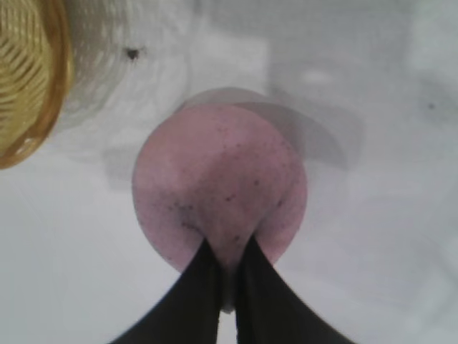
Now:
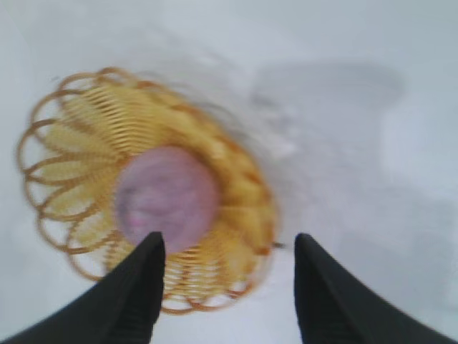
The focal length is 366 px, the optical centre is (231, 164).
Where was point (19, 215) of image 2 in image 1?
out of view
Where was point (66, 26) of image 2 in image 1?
out of view
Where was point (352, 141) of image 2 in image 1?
out of view
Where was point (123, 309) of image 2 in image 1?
on the gripper
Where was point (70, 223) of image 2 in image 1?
out of view
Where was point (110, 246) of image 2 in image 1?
out of view
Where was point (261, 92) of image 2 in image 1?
out of view
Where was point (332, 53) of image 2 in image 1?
out of view
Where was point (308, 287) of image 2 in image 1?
on the gripper
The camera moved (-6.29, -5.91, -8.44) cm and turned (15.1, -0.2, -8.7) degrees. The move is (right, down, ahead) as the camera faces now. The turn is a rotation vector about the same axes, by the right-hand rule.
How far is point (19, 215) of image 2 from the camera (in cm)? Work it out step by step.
Same point in image 1: out of view, so can't triangulate
Depth by eye ~ 28.3 cm
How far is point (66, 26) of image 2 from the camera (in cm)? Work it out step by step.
Same point in image 1: out of view, so can't triangulate
Depth by eye ~ 25.2 cm
